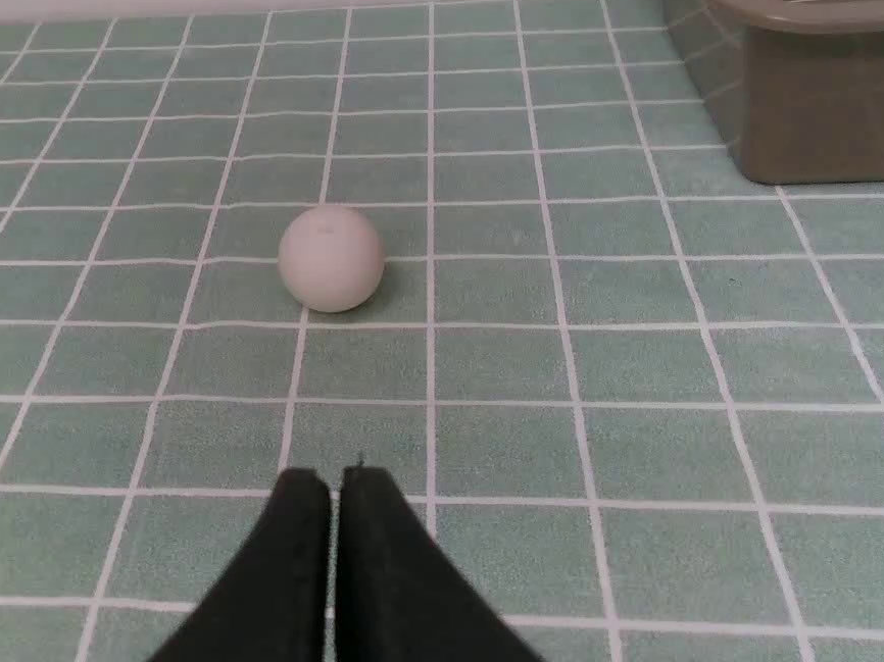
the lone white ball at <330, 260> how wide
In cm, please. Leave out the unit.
4.7
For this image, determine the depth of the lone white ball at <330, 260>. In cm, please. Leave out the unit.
40.3
